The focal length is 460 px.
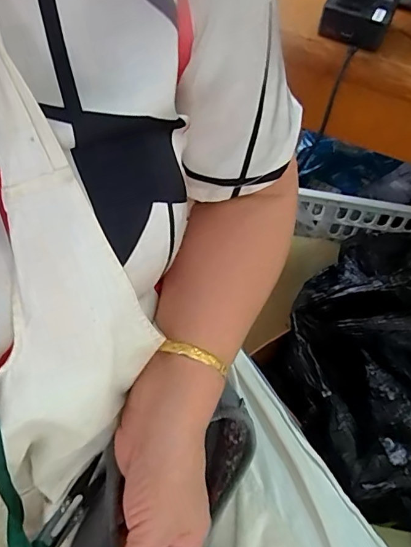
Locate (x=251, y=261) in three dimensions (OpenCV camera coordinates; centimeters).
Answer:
(3.4, -0.9, 34.0)

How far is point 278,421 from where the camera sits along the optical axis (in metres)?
0.402

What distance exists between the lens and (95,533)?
1.066 ft

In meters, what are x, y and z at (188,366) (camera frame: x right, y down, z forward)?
(-0.011, 0.062, 0.309)

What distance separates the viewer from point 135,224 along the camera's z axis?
22.6cm

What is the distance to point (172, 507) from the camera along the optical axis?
0.276 metres

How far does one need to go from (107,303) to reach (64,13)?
12.6 cm

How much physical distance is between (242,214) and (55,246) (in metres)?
0.171

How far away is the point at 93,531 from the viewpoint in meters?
0.326

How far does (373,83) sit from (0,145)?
0.454 meters

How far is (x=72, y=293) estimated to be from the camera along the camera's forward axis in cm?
21.2

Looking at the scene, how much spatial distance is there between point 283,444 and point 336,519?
68 mm

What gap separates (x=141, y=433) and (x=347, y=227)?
2.284ft

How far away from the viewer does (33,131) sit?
0.575ft

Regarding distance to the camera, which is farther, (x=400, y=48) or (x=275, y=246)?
(x=400, y=48)

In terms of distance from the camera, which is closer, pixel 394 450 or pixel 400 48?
pixel 400 48

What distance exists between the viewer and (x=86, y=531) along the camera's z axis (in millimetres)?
331

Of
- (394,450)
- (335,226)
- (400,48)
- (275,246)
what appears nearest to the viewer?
(275,246)

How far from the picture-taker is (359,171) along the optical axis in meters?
0.871

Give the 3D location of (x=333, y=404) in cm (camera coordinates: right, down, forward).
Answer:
(17.4, 17.9, 62.7)

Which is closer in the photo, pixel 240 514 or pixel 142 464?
pixel 142 464

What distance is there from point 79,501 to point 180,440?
0.104 metres

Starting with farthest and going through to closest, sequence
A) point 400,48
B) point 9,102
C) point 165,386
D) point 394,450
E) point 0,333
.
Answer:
point 394,450 > point 400,48 > point 165,386 > point 0,333 > point 9,102
